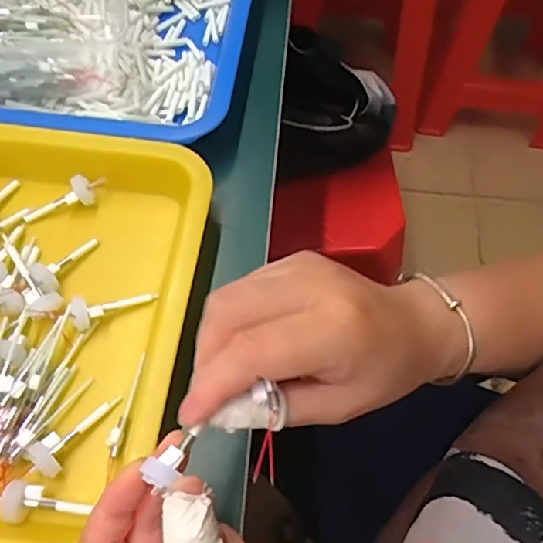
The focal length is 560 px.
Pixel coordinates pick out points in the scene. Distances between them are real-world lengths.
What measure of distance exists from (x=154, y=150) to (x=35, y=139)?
3.31 inches

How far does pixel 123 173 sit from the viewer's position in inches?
15.26

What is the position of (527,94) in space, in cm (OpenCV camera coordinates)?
(57.2, -39.4, 126.0)

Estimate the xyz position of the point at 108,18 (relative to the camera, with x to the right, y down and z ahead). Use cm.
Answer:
(-13.0, -20.2, 46.5)

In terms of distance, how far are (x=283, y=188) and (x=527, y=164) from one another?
3.014 ft

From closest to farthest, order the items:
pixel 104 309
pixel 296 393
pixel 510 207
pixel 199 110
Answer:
pixel 296 393 < pixel 104 309 < pixel 199 110 < pixel 510 207

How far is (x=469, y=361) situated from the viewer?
297 millimetres

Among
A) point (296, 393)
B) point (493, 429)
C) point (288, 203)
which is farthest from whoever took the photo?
point (288, 203)

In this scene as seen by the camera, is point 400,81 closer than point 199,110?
No

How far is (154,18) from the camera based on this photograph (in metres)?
0.485

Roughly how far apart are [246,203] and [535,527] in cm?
26.3

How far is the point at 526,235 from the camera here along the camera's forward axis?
126.2 centimetres

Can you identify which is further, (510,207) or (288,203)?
(510,207)

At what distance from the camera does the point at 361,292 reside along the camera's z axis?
0.796 feet

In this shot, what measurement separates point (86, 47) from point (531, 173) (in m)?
1.161

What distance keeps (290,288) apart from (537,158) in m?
1.299

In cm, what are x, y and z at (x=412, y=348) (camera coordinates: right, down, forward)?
(6.3, 3.5, 24.9)

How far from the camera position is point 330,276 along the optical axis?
245 mm

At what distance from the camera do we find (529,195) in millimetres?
1282

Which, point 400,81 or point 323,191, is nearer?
point 323,191

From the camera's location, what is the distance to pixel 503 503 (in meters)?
0.268

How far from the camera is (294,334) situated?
227 millimetres

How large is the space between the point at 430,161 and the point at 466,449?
113.3 centimetres
